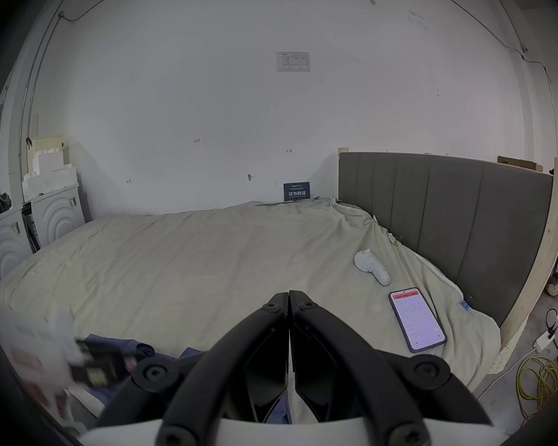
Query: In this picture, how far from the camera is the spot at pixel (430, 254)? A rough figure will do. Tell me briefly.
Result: Looking through the camera, the spot at pixel (430, 254) is about 39 cm away.
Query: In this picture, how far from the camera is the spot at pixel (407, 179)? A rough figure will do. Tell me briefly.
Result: Looking through the camera, the spot at pixel (407, 179) is about 47 cm away.
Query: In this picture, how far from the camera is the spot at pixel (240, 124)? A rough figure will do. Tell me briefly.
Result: Looking through the camera, the spot at pixel (240, 124) is about 111 cm away.
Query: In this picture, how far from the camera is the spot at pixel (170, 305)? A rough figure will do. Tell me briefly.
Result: Looking through the camera, the spot at pixel (170, 305) is about 40 cm away.
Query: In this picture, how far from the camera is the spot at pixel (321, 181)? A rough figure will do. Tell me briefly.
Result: Looking through the camera, the spot at pixel (321, 181) is about 125 cm away.
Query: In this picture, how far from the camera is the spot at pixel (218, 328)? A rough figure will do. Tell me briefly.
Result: Looking through the camera, the spot at pixel (218, 328) is about 35 cm away.
